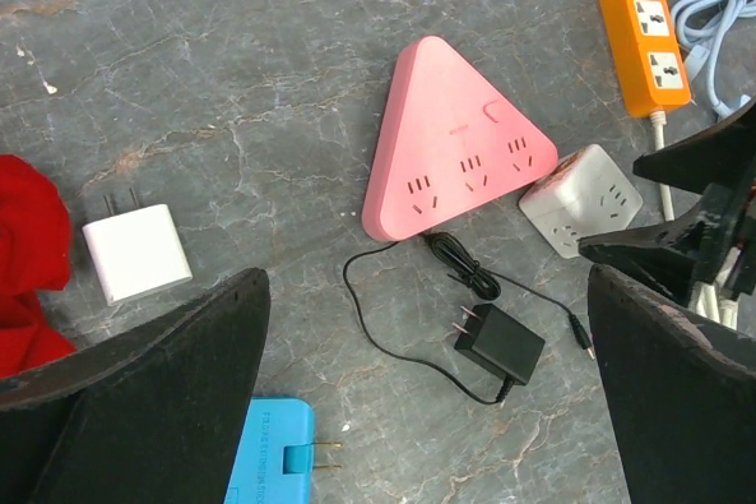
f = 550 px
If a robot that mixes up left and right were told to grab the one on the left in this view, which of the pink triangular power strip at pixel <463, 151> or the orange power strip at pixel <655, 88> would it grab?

The orange power strip

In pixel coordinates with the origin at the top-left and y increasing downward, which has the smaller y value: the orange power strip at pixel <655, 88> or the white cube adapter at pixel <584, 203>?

The orange power strip

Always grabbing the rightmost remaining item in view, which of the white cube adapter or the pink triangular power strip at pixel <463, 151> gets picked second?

The pink triangular power strip

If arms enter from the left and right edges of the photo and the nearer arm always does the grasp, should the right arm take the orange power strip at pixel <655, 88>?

Yes

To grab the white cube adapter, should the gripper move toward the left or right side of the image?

Right

